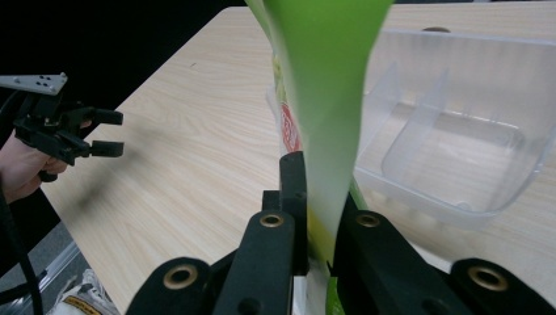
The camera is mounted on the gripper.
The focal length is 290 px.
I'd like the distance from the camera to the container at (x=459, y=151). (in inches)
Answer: About 11 inches
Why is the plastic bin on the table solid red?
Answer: It isn't red; it's clear.
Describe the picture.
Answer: A black gripper holds a green and white packet over a light wood-grain table beside a clear plastic bin, while a hand holds another black gripper at the left.
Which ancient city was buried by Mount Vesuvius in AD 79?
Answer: Pompeii was buried when Mount Vesuvius erupted in AD 79.
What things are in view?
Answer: A green packet, black grippers, a clear plastic bin, a wood-grain table, a hand and a shoe.
